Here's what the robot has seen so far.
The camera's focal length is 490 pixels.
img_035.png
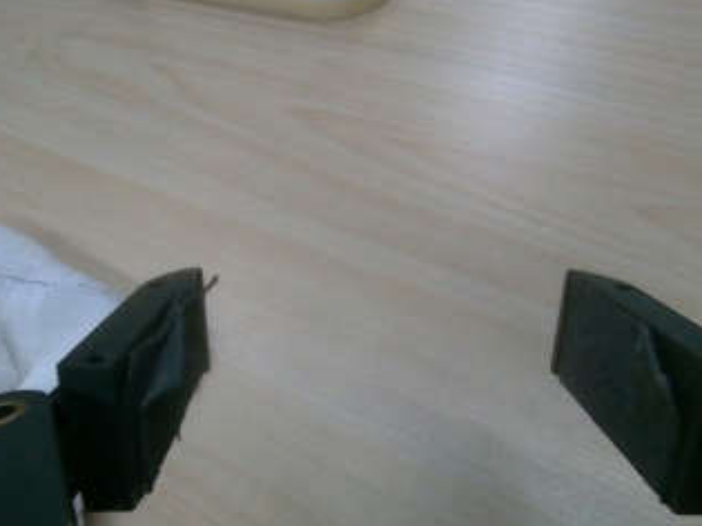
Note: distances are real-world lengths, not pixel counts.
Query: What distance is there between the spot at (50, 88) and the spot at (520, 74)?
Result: Around 9.1 in.
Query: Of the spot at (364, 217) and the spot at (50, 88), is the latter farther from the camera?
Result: Yes.
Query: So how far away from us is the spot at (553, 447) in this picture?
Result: Around 5.3 in.
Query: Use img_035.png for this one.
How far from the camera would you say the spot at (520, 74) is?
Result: Around 8.8 in.
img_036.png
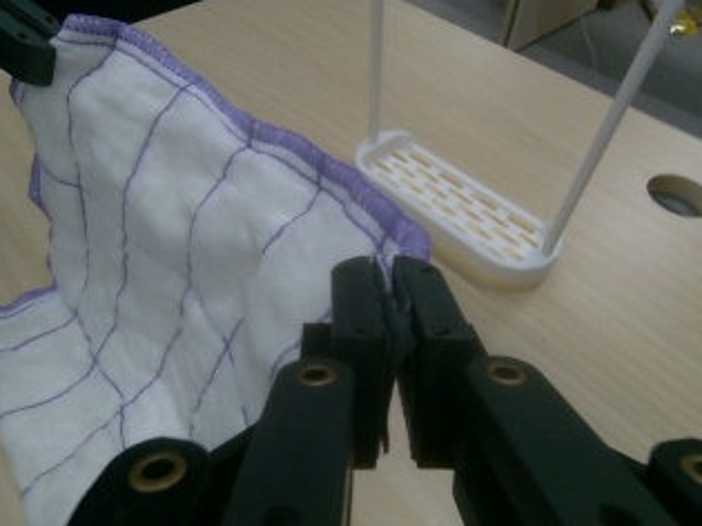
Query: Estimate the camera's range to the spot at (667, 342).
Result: Around 11.9 in.
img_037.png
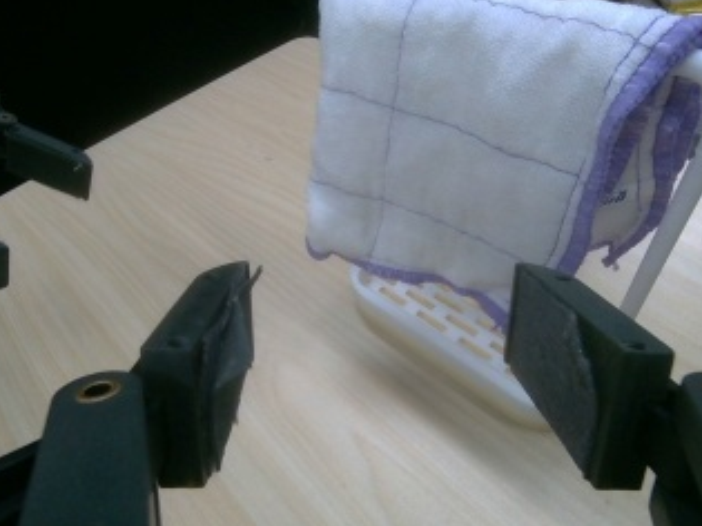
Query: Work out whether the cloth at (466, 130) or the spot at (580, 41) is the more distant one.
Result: The cloth at (466, 130).
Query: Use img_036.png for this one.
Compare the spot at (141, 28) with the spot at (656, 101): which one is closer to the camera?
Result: The spot at (141, 28).
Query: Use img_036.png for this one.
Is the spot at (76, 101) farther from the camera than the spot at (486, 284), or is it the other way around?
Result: The spot at (486, 284).
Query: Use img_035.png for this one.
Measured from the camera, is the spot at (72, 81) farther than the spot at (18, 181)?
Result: Yes.
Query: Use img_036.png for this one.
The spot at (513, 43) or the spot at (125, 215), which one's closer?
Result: The spot at (125, 215).
